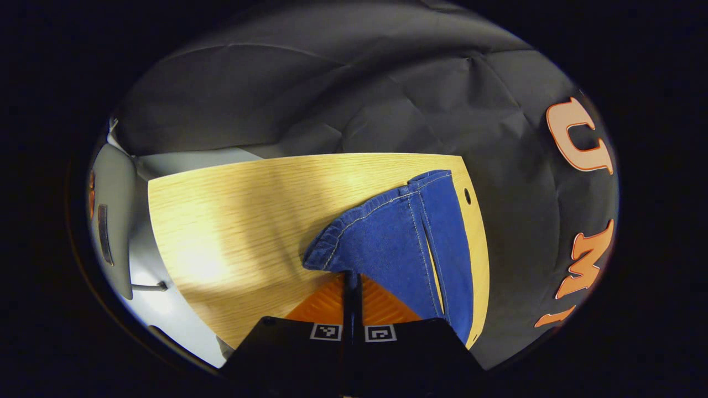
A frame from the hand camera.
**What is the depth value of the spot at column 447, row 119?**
Its depth is about 20.8 inches.

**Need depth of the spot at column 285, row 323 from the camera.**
Approximately 2.4 inches.

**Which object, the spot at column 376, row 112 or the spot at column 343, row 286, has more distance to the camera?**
the spot at column 376, row 112

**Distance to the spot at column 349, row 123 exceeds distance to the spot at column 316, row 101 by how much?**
It's 4.8 inches deeper.

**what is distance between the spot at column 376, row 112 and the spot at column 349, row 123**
Around 4.8 inches.

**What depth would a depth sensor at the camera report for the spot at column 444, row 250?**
Depth: 10.8 inches.

